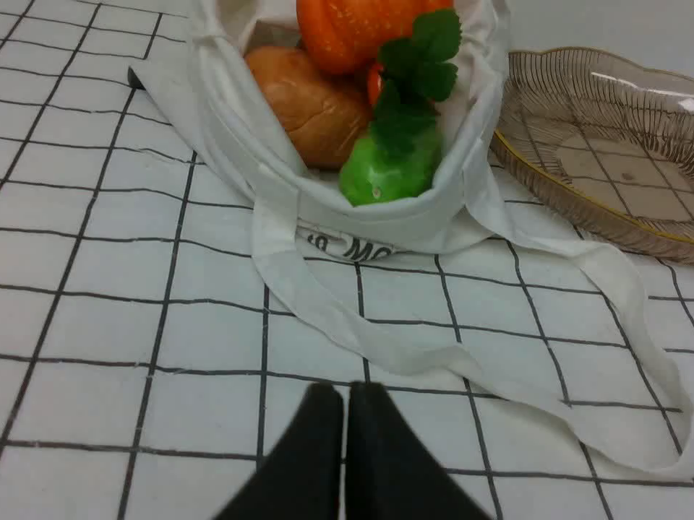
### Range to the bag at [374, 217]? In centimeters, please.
About 31.3 centimetres

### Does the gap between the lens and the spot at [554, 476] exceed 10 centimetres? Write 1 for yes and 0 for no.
1

